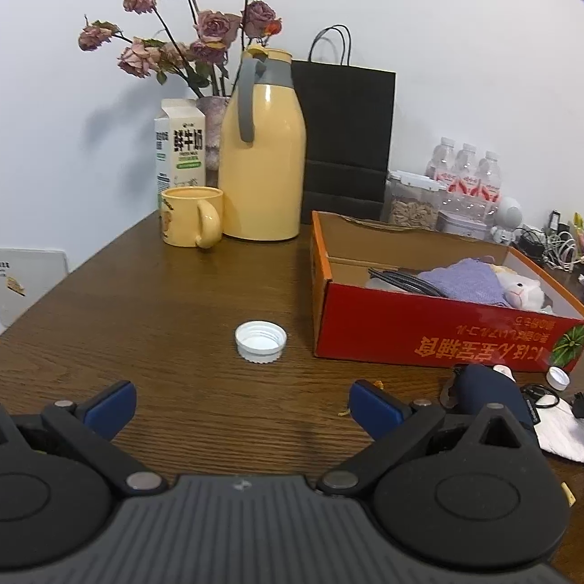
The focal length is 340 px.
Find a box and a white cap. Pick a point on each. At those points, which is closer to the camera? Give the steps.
Box: at (179, 124), depth ~ 52.4 cm
White cap: at (259, 339), depth ~ 27.2 cm
Depths: 27.2 < 52.4
Answer: white cap
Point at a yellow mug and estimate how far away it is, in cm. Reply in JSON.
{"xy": [192, 211], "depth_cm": 46.3}
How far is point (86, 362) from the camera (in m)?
0.258
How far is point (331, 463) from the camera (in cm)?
18.6
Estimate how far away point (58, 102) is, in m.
0.682
